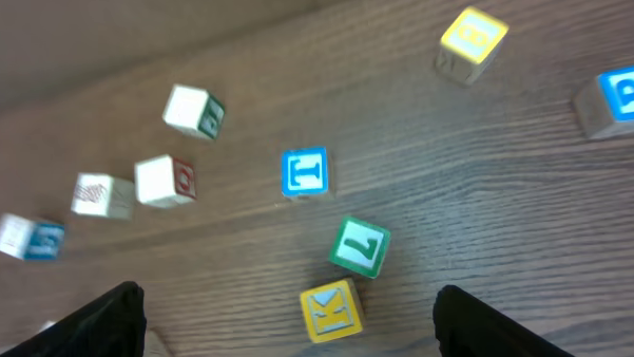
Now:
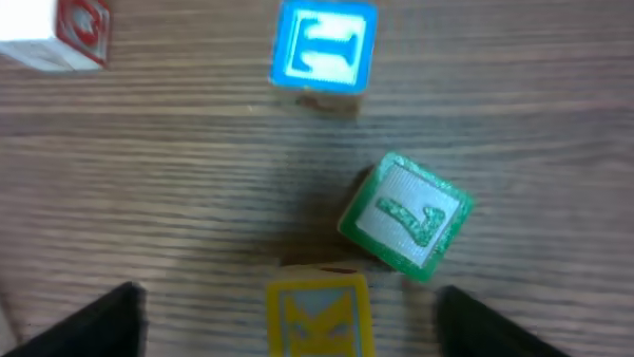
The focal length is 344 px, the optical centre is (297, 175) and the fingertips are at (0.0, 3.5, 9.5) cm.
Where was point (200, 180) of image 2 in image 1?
[257, 250]
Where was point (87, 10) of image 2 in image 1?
[183, 173]
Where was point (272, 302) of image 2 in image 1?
[304, 303]
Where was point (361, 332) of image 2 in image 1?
[349, 308]
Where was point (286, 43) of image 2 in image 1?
[287, 174]
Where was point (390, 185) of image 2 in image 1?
[350, 232]
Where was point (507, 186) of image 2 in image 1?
[424, 217]
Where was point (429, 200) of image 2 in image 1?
[369, 236]
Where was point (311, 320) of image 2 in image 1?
[324, 308]
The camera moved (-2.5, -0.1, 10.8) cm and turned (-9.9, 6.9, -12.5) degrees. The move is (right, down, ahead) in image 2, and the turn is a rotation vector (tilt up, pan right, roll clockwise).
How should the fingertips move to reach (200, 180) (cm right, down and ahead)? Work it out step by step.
In image 1: (257, 250)
Lens distortion: small
Without the rotation = (257, 250) rotated by (9.9, -6.9, 12.5) degrees = (207, 176)
Parallax in x = 207 - 200 = 7 px, too small to triangulate
Depth by eye ≈ 13.9 cm
Right of the camera = (x - centre x) × depth / focal length = (200 - 297) × 13.9 / 344 = -3.9 cm
Down from the camera = (y - centre y) × depth / focal length = (180 - 175) × 13.9 / 344 = 0.2 cm
Offset = (right, down, depth) - fingertips = (-3.9, 0.2, 13.9) - (0.0, 3.5, 9.5) = (-3.9, -3.3, 4.4) cm
Between the fingers? no
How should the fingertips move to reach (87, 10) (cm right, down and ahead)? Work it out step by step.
In image 1: (183, 173)
Lens distortion: small
Without the rotation = (183, 173) rotated by (9.9, -6.9, 12.5) degrees = (142, 80)
Parallax in y = 80 - 10 = 70 px
Pixels from centre = 80 - 175 = -95 px
Depth = (focal length × move down - pixels from centre × move ahead) / parallax = (344 × (-0.1) - (-95) × 10.8) / 70 = (-34.4 - (-1026)) / 70 = 991.6 / 70 = 14.2 cm
Right of the camera ≈ -8.8 cm
Down from the camera ≈ -6.9 cm
Offset = (right, down, depth) - fingertips = (-8.8, -6.9, 14.2) - (0.0, 3.5, 9.5) = (-8.8, -10.4, 4.7) cm
Between the fingers? no
